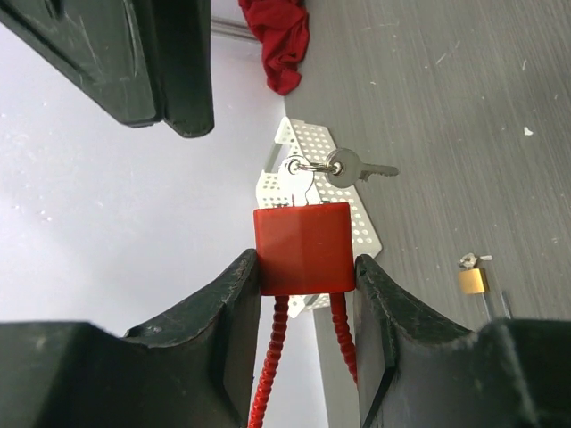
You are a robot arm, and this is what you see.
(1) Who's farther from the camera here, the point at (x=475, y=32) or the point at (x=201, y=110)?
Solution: point at (x=475, y=32)
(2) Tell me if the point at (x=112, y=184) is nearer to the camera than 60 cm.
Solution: Nope.
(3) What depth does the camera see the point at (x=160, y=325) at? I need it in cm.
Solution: 7.8
